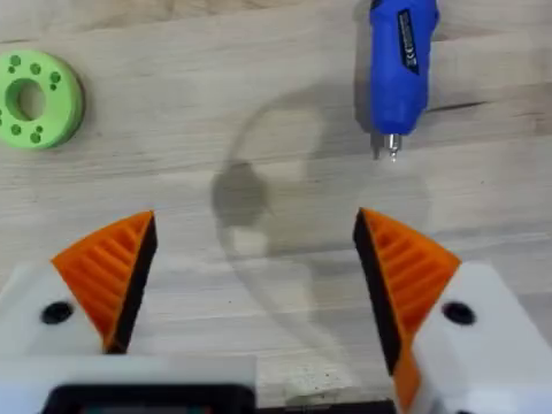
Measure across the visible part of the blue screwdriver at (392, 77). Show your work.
Physical size ≈ 4.5 cm
Opposite edges: (369, 77), (428, 77)
Size in the image = 428 − 369 = 59 px
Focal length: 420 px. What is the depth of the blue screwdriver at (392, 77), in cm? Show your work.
Depth = focal length × physical size / size in the image = 420 × 4.5 / 59 = 32.0 cm
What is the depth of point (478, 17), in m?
0.365
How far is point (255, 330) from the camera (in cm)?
41.4
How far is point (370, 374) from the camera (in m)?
0.413
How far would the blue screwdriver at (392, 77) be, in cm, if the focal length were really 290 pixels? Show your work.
Depth = focal length × physical size / size in the image = 290 × 4.5 / 59 = 22.1 cm
